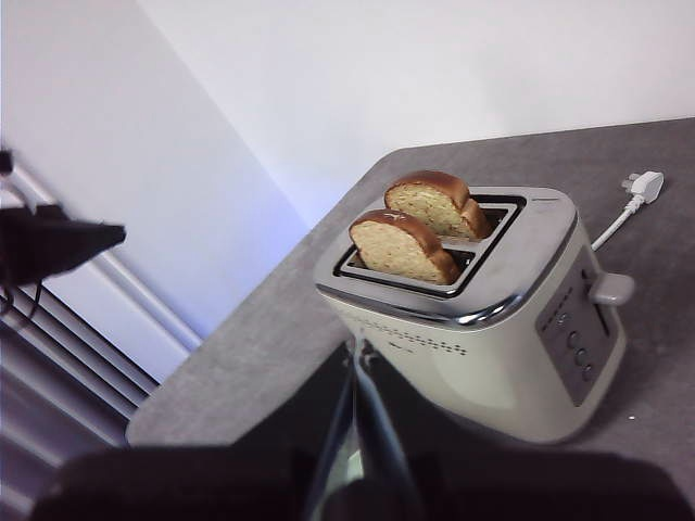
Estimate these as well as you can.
- Identify whichever of the surface at (289, 262) and the surface at (337, 369) lies farther from the camera.
= surface at (289, 262)
- Which is closer to the camera if you compare the surface at (339, 68) and the surface at (391, 242)?
= surface at (391, 242)
- How much distance separates the camera from the surface at (193, 321) in millimeters? Number only.
= 1536
- Relative to the surface at (337, 420), how far back does the surface at (447, 151) sit in millimeters? Number only.
= 925
- So how far is the surface at (337, 369) from the surface at (447, 151) in millimeters? Number only.
= 962
- distance the surface at (193, 321) and the surface at (339, 68)
(Unit: millimeters) Number only.
= 898
- Give an estimate of the distance between the surface at (289, 262) and the surface at (391, 242). (Unit: millimeters) Number only.
= 587
